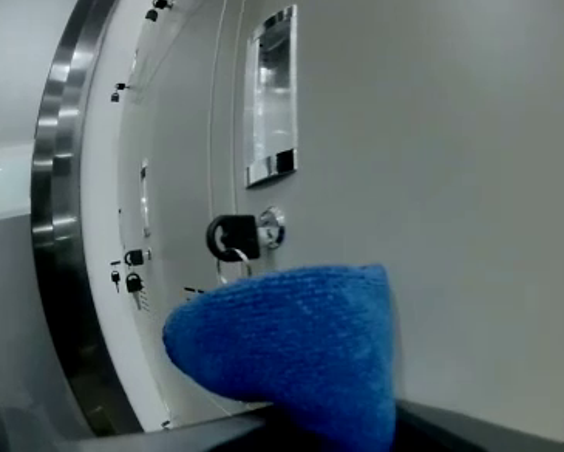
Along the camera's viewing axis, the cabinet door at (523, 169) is 4.8 centimeters out.
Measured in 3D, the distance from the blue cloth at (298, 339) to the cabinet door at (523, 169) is 8.1 centimeters.
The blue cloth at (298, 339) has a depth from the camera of 4.4 centimeters.
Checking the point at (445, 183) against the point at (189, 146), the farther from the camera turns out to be the point at (189, 146).
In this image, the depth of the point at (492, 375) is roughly 4.9 centimeters.
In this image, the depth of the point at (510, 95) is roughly 5.0 centimeters.
